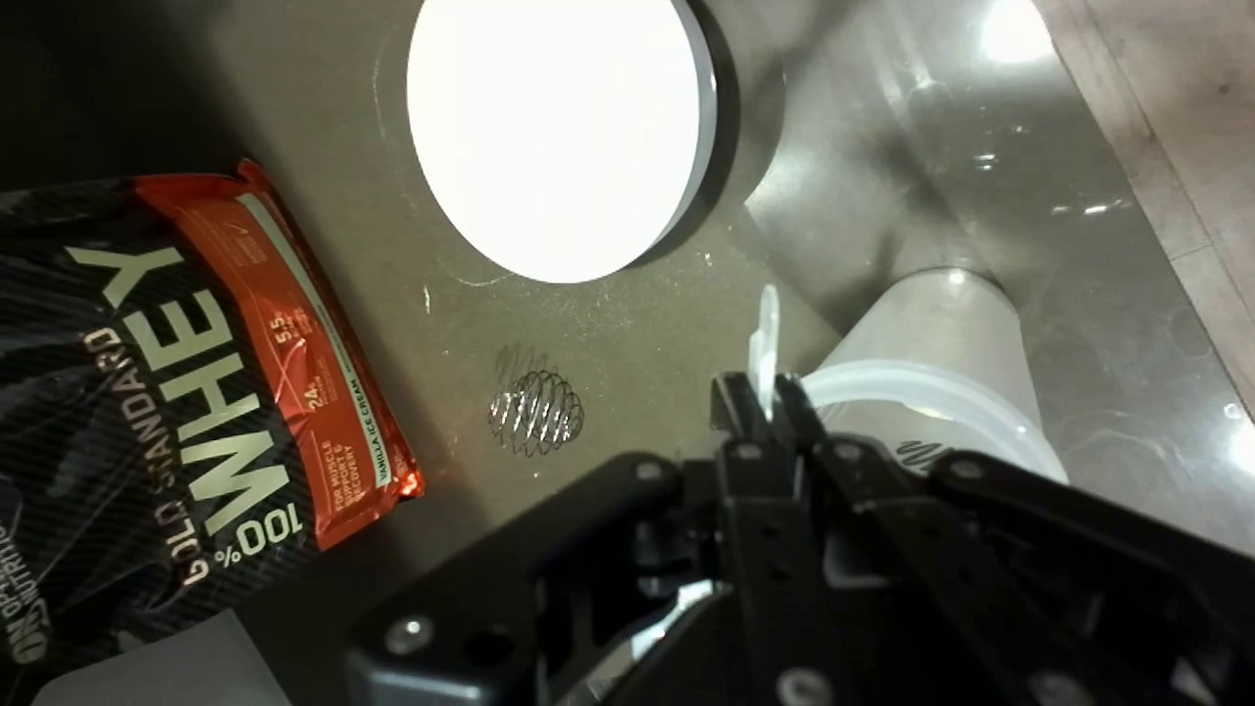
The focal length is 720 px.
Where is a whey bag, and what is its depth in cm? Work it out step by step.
Pixel: (207, 454)
Opposite edges: (25, 192), (220, 610)
Span in pixels = √((220 - 25)² + (610 - 192)²) = 461 px
True span ≈ 27.1 cm
Depth = focal length × true span / span in pixels = 720 × 27.1 / 461 = 42.3 cm
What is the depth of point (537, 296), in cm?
46.5
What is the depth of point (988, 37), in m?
0.312
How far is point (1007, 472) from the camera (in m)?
0.120
